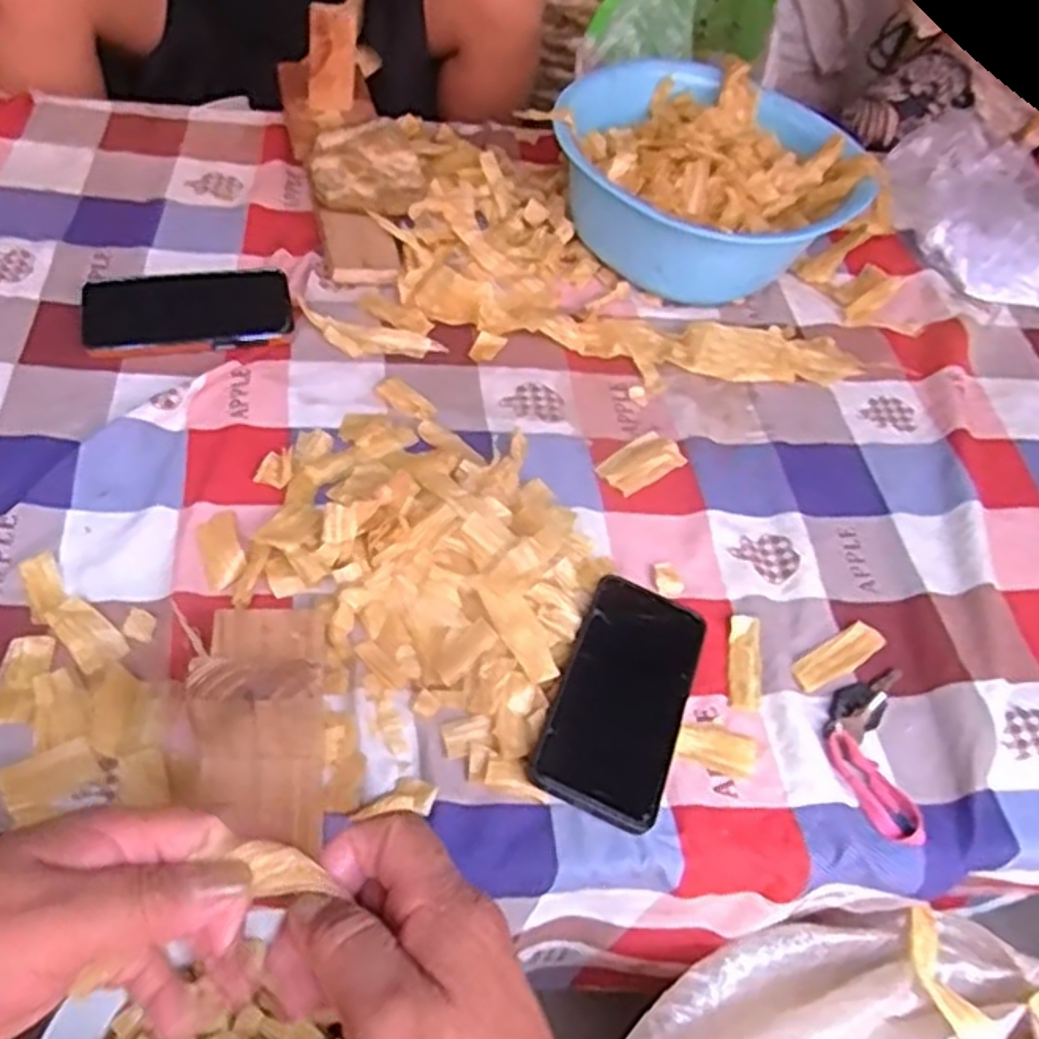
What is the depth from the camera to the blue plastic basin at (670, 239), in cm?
82.6
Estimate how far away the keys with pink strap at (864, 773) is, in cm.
55.9
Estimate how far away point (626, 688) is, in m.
0.551
